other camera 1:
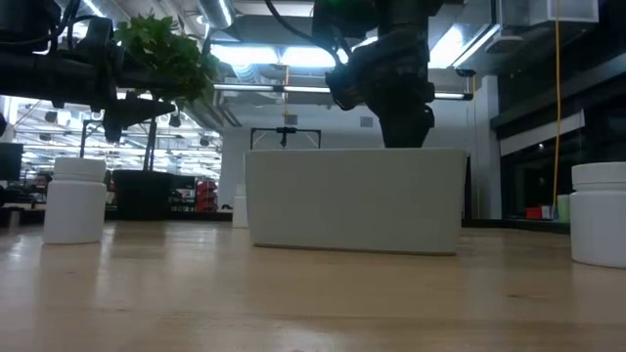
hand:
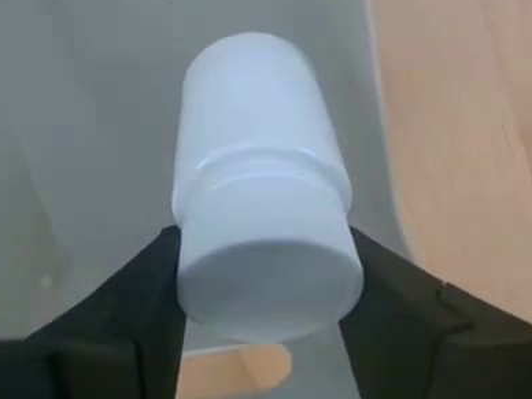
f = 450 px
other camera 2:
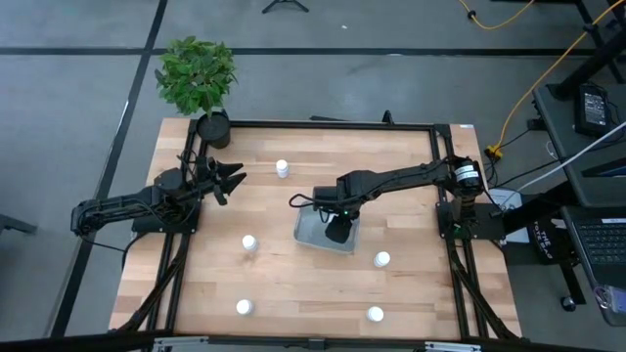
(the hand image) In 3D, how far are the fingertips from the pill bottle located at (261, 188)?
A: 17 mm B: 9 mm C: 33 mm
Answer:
C
